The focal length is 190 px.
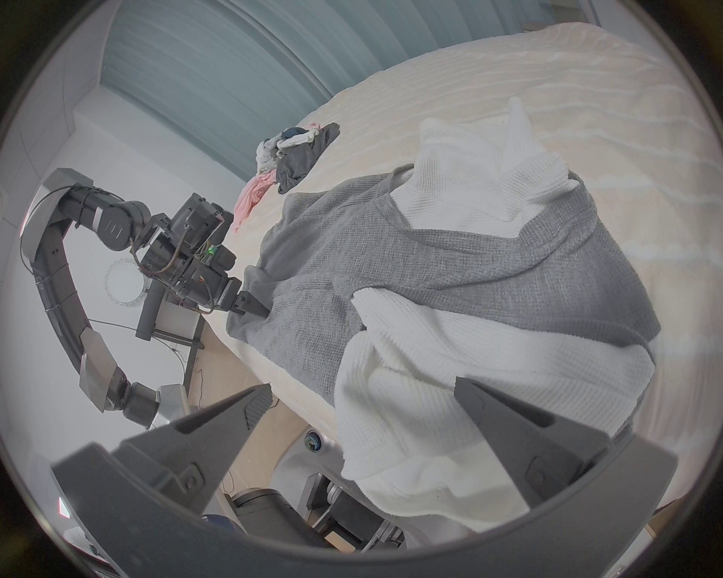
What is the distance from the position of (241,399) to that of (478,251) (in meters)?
0.190

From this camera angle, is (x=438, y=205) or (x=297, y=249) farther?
(x=297, y=249)

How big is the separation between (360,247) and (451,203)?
0.113 metres

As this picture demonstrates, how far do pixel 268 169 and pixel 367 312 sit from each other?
0.751m

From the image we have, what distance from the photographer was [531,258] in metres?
0.116

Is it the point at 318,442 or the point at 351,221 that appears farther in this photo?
the point at 318,442

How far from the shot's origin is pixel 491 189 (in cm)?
15.3

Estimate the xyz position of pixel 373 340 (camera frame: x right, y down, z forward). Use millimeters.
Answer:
(9, 36, 133)

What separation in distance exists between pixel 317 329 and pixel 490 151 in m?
0.265

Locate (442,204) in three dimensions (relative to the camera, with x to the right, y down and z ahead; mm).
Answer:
(87, -90, 188)

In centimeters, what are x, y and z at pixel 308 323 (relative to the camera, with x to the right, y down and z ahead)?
(-5.9, 3.8, 21.6)

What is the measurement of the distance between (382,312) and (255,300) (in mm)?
219

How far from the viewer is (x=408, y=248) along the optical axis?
0.660 feet

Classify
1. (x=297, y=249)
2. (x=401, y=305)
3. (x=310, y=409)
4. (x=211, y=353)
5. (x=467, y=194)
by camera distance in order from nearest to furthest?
(x=401, y=305)
(x=467, y=194)
(x=310, y=409)
(x=297, y=249)
(x=211, y=353)

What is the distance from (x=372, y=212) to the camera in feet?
0.748

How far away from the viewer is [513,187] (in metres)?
0.127

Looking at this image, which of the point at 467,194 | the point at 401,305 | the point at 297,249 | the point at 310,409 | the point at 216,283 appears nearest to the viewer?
the point at 401,305

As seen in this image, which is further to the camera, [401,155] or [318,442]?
[318,442]

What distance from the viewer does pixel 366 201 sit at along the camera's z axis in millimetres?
258

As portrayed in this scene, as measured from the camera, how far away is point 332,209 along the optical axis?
300mm

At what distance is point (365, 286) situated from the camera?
162 mm

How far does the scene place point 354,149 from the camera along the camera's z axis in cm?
37.4

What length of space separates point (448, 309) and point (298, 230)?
288mm
